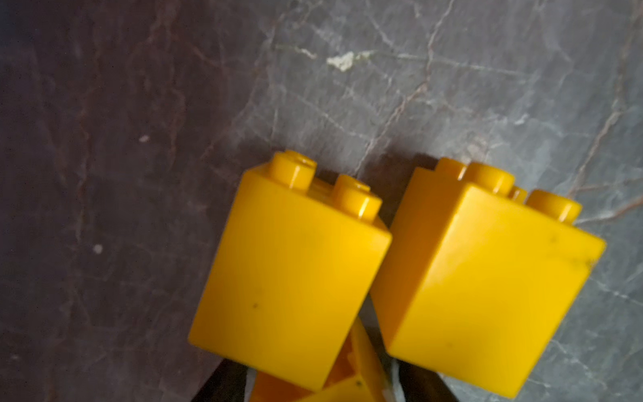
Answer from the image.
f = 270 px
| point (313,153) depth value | 8.3 cm |
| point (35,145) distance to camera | 8.4 cm |
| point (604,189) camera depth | 8.3 cm |
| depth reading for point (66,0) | 7.6 cm |
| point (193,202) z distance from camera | 8.6 cm |
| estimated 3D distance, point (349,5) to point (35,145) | 10.1 cm |
